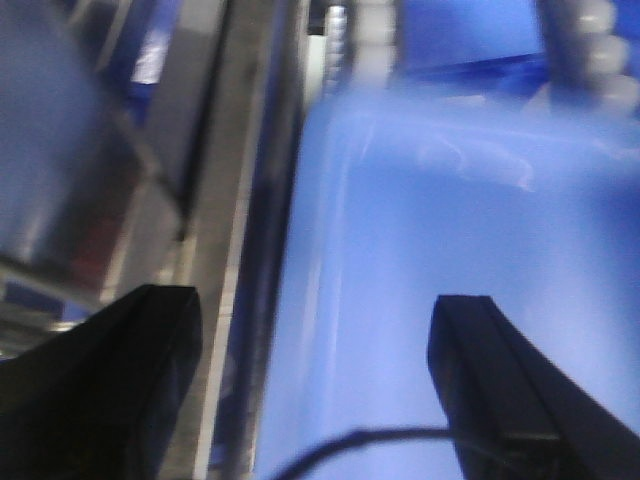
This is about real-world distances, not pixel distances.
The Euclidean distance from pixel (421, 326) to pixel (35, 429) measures 8.2 inches.
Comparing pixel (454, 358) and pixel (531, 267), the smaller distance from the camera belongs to pixel (454, 358).
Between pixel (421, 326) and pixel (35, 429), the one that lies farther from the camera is pixel (421, 326).
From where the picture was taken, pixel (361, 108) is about 9.9 inches away.
